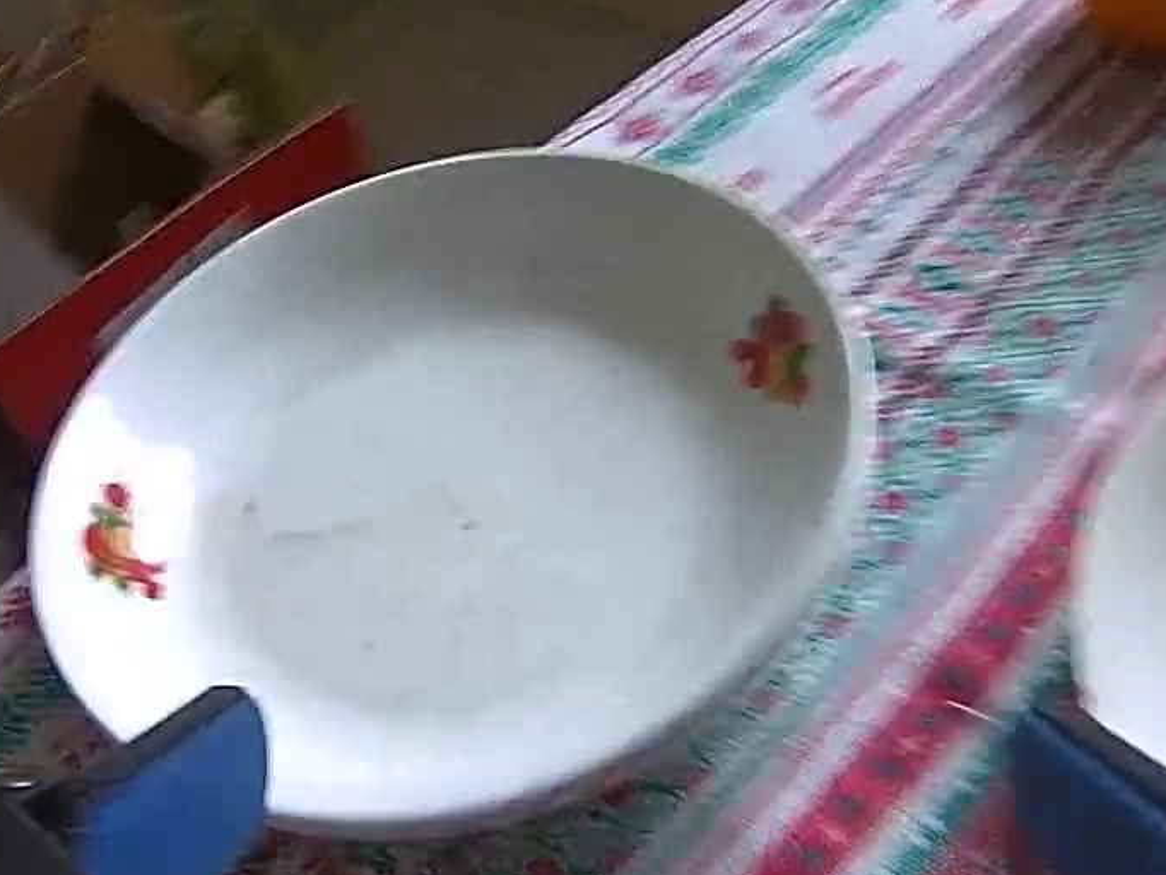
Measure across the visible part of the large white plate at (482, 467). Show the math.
True size ≈ 17.6 cm
Edges: (100, 718), (808, 262)
Size in the image = sqrt((808 - 100)^2 + (718 - 262)^2) = 842 px
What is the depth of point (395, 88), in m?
1.55
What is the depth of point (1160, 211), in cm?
32.8
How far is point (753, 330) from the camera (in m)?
0.28
